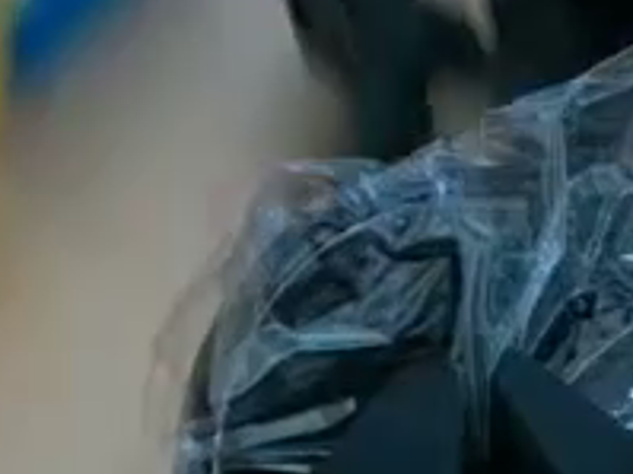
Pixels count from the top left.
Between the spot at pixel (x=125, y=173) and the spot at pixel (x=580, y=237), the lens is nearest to the spot at pixel (x=580, y=237).
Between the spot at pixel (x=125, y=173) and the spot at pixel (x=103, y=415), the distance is 8.2 cm.
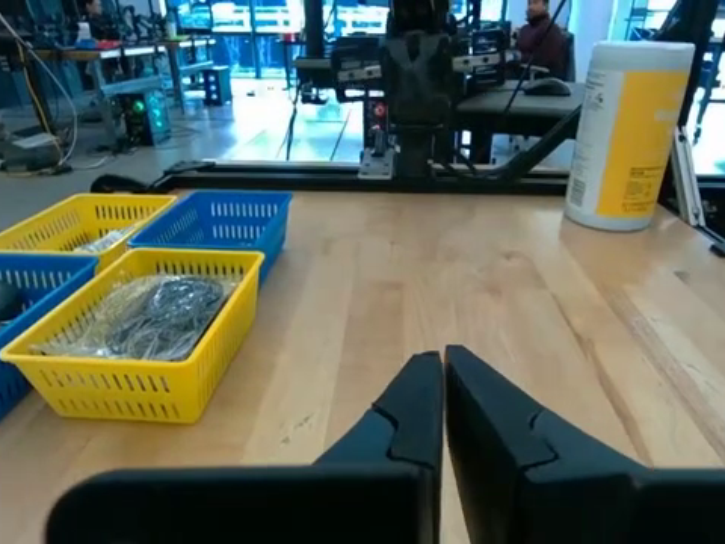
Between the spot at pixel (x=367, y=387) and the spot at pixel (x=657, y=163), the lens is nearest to the spot at pixel (x=367, y=387).
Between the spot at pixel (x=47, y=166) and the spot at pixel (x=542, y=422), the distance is 463.5 cm.
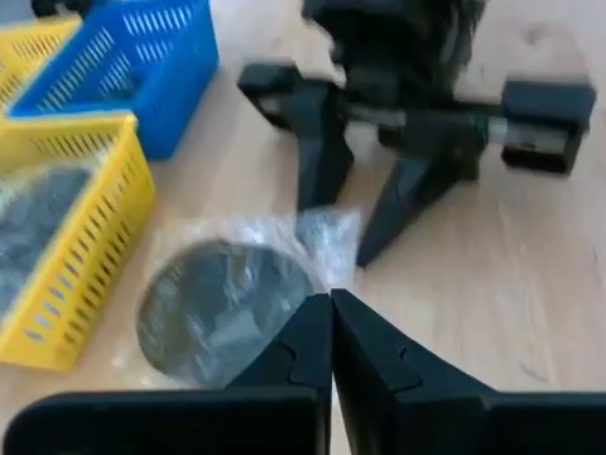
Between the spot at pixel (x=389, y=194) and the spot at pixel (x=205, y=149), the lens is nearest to the spot at pixel (x=389, y=194).
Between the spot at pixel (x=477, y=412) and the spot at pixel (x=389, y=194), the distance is 16.7 cm.
